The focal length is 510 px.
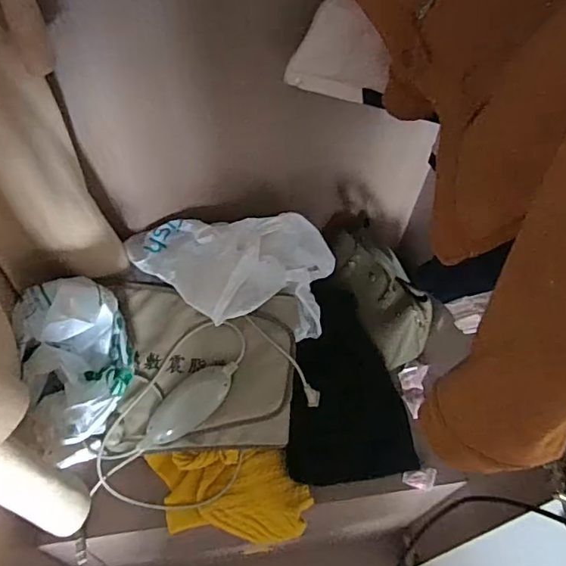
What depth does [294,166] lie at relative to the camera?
2.899ft

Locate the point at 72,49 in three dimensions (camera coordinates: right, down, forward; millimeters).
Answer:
(-274, -303, 649)

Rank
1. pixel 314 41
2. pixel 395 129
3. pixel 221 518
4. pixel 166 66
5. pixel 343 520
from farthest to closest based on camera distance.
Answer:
pixel 343 520
pixel 395 129
pixel 221 518
pixel 166 66
pixel 314 41

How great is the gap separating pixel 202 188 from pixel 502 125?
60.9 cm

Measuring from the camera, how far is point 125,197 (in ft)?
2.804

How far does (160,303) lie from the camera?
2.770ft

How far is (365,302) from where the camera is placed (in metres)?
0.974

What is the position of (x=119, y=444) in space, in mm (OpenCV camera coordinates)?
(-260, 256, 807)

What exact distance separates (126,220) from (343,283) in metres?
0.422

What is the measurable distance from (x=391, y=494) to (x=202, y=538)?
0.395 metres

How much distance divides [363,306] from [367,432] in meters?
0.260

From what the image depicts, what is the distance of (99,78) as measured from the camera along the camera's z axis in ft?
2.276

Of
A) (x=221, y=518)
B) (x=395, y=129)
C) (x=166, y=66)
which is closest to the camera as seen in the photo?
(x=166, y=66)

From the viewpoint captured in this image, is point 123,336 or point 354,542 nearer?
point 123,336

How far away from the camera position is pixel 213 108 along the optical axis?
792mm

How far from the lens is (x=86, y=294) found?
0.713 m

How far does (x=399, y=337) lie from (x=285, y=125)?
42.9 centimetres

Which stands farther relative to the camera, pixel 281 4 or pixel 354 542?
pixel 354 542

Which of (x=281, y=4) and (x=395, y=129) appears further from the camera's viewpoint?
(x=395, y=129)

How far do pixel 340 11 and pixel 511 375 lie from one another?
1.550ft

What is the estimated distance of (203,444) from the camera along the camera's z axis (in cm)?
81.3

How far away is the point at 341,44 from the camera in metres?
0.639

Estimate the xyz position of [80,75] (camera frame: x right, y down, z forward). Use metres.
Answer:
(-0.275, -0.282, 0.680)
